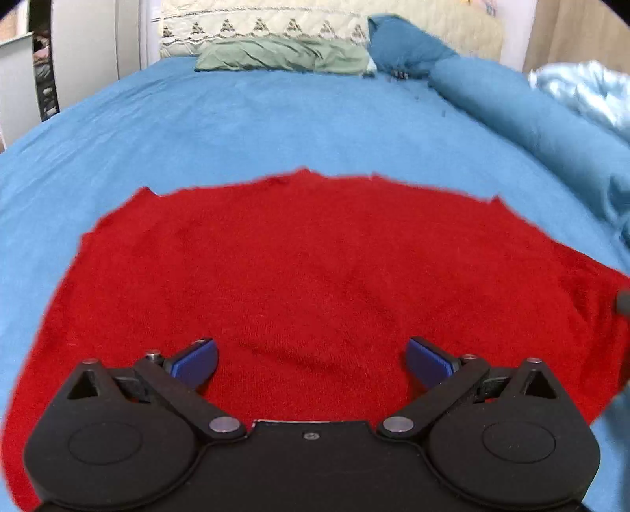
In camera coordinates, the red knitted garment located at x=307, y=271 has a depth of 17.6 centimetres.
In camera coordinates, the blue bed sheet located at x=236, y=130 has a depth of 34.9 centimetres.
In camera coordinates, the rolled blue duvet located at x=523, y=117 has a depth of 45.8 centimetres.
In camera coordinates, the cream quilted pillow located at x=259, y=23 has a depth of 92.2 centimetres.
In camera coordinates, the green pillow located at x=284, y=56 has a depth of 78.1 centimetres.
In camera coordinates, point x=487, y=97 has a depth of 56.2 centimetres.
